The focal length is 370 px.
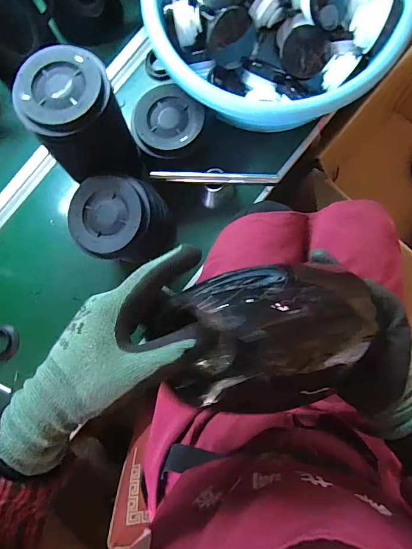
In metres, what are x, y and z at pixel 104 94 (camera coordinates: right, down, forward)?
(-0.126, -0.223, 0.459)

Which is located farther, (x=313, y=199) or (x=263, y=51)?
(x=313, y=199)

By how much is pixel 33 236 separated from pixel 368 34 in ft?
1.997

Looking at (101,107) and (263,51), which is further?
(263,51)

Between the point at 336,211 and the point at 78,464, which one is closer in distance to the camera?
the point at 336,211

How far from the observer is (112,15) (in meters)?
0.619

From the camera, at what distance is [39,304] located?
0.620m

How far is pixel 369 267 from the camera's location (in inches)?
19.90

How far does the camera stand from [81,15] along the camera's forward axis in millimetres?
578

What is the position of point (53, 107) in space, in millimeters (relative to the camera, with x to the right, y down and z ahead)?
(-183, -200, 441)

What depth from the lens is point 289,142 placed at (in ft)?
2.039

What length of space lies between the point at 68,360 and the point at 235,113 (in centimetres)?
45.8

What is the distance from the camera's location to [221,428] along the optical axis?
1.505 ft

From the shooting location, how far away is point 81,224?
20.34 inches

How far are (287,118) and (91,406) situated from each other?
0.525 meters

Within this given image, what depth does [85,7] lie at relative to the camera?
1.886 feet

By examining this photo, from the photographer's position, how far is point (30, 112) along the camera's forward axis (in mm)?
434

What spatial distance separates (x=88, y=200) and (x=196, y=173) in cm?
16.9

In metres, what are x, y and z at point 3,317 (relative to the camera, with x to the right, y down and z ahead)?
(-0.343, 0.073, 0.613)

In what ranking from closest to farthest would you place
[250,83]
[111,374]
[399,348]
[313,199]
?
1. [111,374]
2. [399,348]
3. [250,83]
4. [313,199]

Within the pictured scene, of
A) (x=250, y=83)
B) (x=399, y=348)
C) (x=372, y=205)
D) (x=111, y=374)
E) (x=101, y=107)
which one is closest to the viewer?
(x=111, y=374)

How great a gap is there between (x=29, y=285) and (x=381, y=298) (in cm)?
54.1

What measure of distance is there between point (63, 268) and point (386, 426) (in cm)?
52.8
